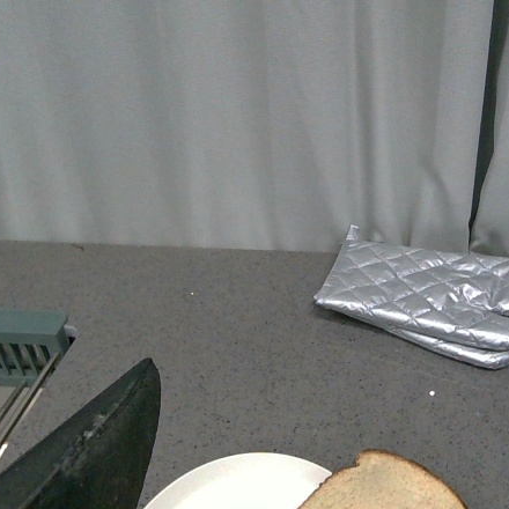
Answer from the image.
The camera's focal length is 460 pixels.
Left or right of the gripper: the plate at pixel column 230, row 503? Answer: left
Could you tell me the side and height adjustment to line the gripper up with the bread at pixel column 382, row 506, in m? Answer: right 0.044 m; down 0.222 m
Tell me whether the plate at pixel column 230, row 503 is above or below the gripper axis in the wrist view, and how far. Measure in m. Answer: down 0.246 m
